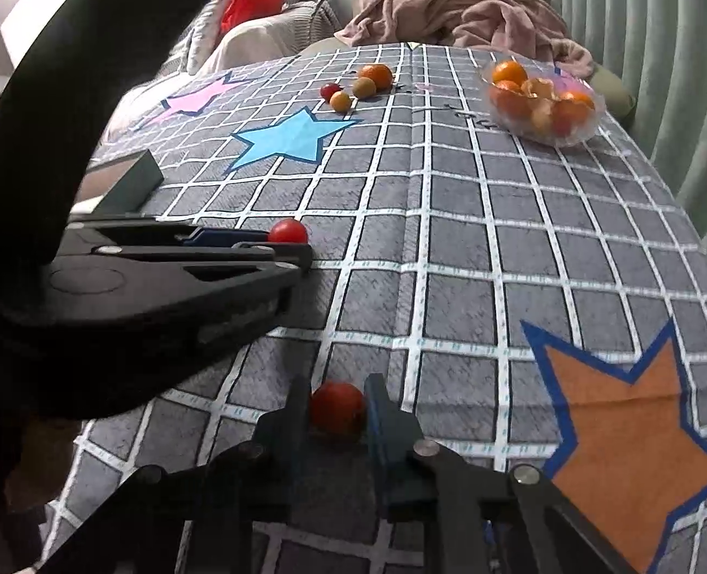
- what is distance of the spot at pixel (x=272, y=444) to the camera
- roughly 7.8 centimeters
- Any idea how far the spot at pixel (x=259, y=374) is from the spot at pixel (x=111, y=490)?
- roughly 9.8 centimeters
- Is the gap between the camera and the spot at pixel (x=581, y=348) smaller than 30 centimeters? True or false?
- true
